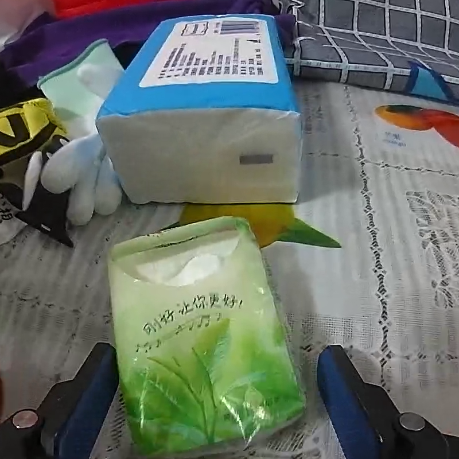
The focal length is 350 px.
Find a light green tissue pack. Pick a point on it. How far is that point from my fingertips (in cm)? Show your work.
Where the fingertips would meet: pixel (222, 355), depth ≈ 12.9 cm
Light green tissue pack: pixel (206, 369), depth ≈ 9.8 cm
Forward = object depth − fingertip depth = 9.8 − 12.9 = -3.1 cm
Right of the fingertips ≈ -0.5 cm
Down from the fingertips ≈ -0.5 cm
Total distance = √(forward² + right² + down²) = √((-3.1)² + (-0.5)² + (-0.5)²) = 3.2 cm
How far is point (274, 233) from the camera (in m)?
0.162
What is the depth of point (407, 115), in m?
0.223
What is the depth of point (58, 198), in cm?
15.6
